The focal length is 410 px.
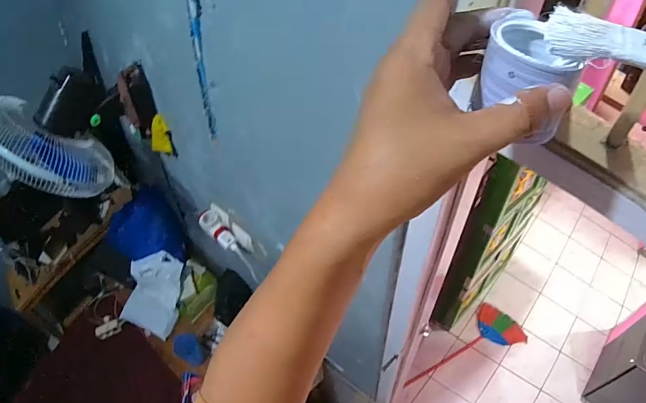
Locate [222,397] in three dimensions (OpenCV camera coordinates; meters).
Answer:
(-0.083, 0.141, 0.272)

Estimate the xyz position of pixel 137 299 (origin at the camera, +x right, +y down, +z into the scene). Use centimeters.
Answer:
(-81.0, 37.8, 155.7)

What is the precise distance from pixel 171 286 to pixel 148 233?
29.4 cm

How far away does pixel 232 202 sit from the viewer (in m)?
1.000

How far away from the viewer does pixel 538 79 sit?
18.0 centimetres

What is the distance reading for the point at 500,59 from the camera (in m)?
0.192

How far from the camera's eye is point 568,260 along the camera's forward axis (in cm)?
239.5

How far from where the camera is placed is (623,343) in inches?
63.71

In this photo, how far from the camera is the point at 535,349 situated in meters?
2.027

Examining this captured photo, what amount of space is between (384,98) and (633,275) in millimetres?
3052

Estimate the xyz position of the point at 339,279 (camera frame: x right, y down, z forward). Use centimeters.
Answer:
(0.9, 4.4, 22.9)

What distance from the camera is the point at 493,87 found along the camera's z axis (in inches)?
8.00

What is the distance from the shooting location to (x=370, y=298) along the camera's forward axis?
73.5cm

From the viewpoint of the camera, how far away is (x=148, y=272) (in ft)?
4.998
